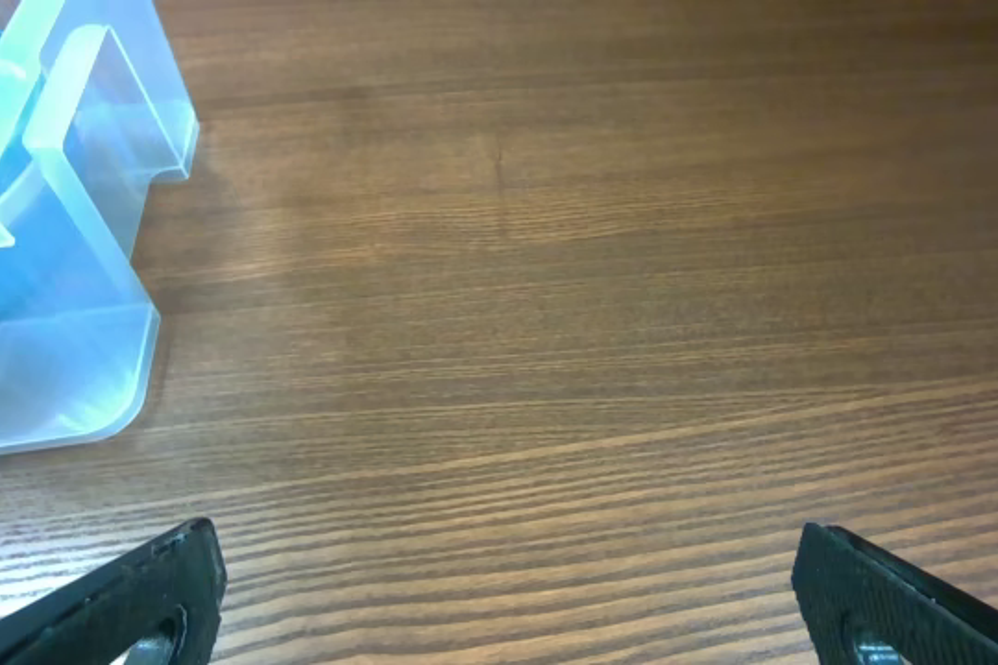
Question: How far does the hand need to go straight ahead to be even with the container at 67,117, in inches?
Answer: 6.8

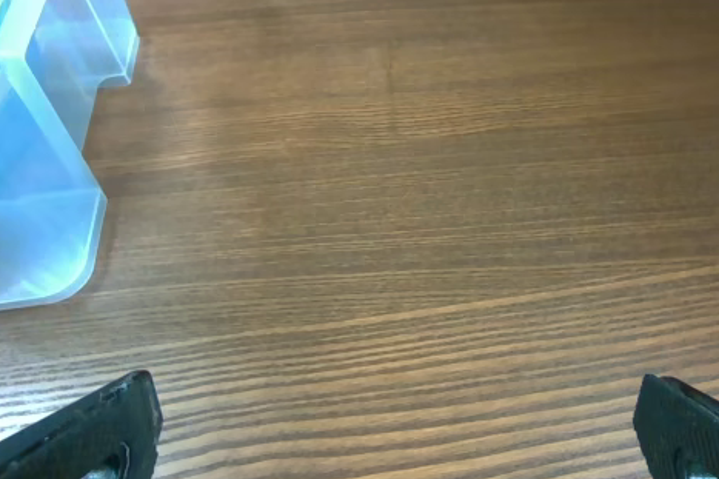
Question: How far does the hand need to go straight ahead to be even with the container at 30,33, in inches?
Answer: 6.8

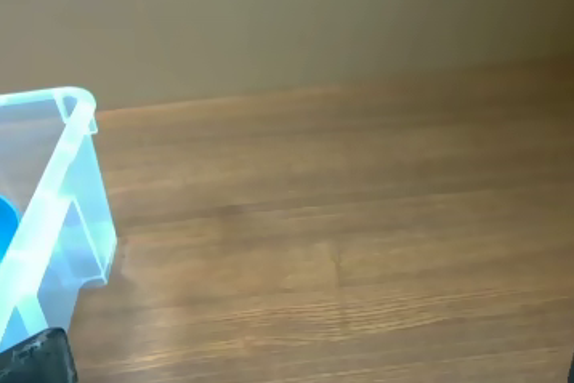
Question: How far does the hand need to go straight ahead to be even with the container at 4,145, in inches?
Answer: 12.3

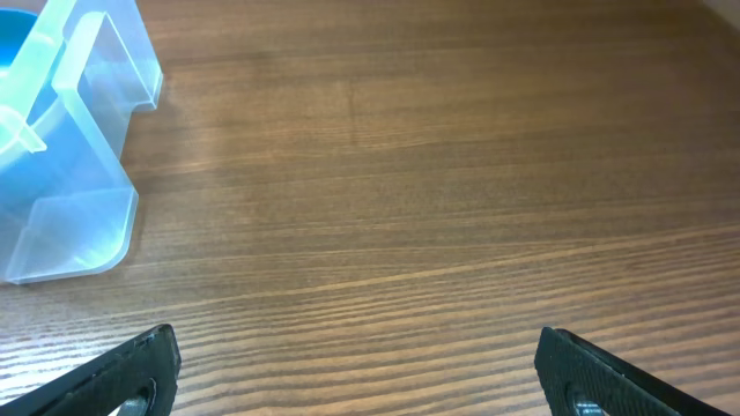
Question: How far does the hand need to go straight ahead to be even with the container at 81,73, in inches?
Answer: 6.8

